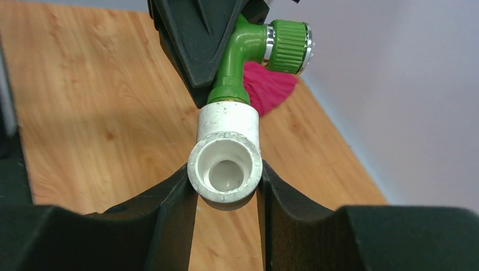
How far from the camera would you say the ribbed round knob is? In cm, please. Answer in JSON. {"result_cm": 17.3}
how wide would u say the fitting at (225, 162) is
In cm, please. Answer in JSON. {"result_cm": 3.5}
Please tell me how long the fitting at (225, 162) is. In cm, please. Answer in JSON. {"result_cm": 5.9}
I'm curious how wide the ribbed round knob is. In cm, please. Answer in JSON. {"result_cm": 2.7}
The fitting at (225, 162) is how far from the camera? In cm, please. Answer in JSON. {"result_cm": 12.7}
